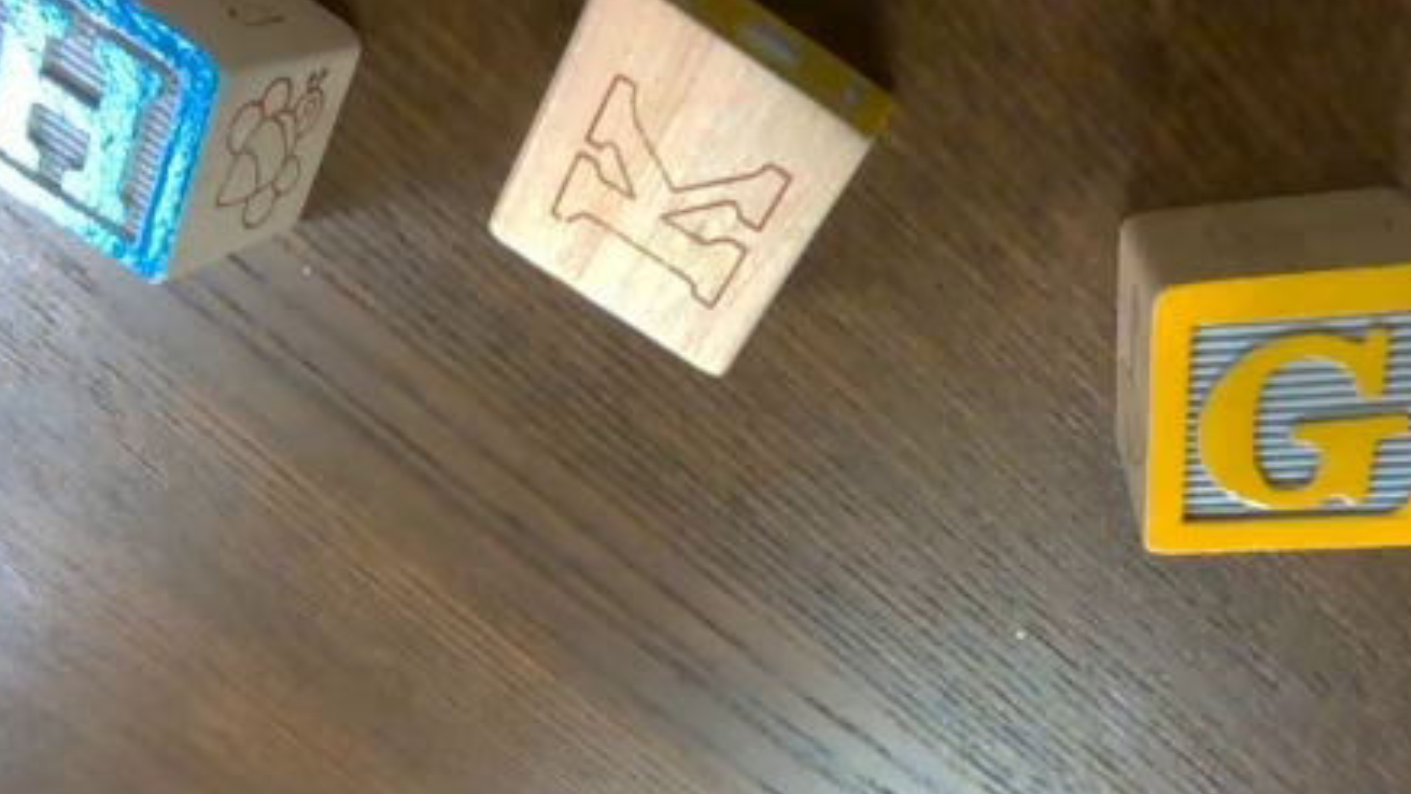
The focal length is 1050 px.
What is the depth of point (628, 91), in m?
0.10
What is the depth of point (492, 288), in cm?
14.8
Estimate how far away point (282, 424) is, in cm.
16.7
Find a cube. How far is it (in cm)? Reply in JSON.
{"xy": [1306, 314], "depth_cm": 10.1}
